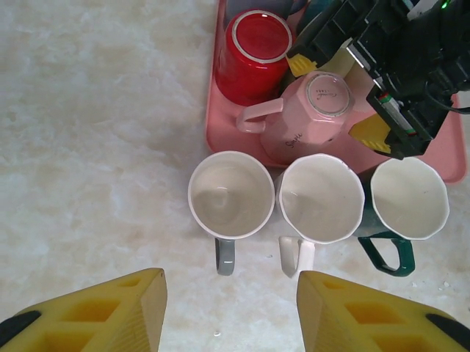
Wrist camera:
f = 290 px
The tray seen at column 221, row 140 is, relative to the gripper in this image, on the left.
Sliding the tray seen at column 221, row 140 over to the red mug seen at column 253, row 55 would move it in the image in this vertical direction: up.
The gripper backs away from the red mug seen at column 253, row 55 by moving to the left.
